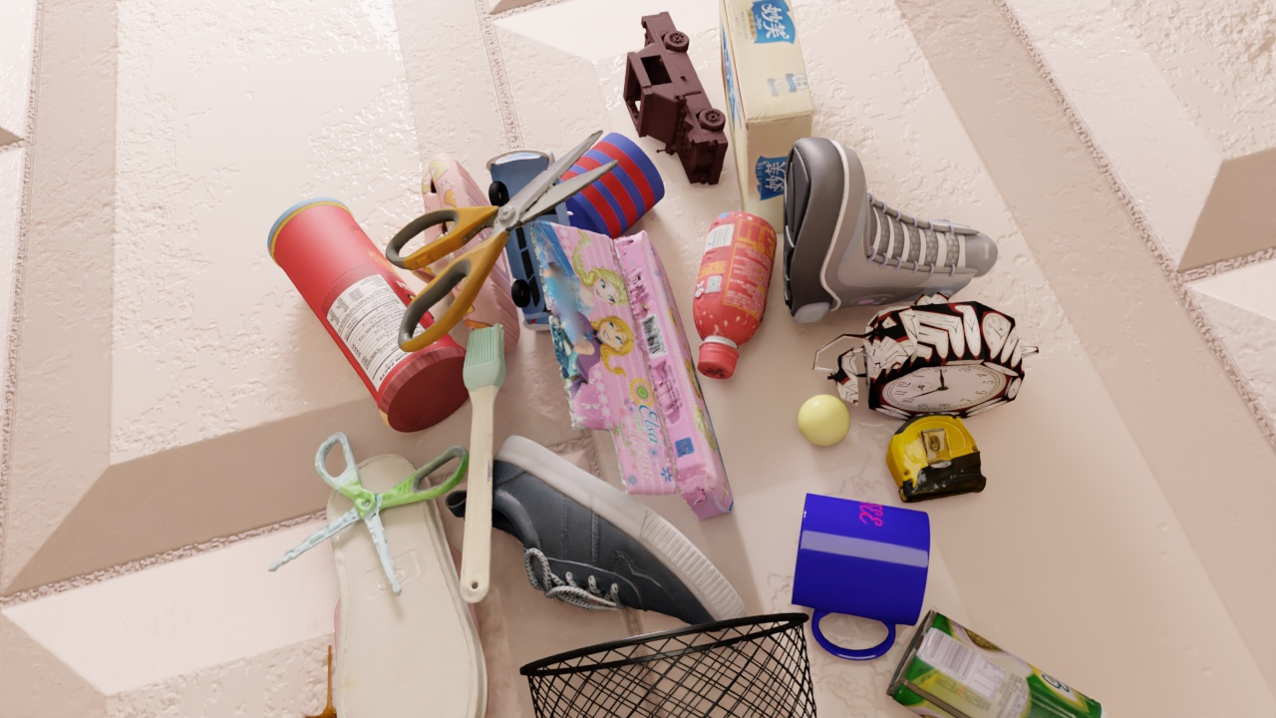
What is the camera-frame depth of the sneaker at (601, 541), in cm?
66.2
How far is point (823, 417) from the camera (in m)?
0.691
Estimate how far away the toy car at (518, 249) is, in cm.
76.6
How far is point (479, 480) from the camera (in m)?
0.672
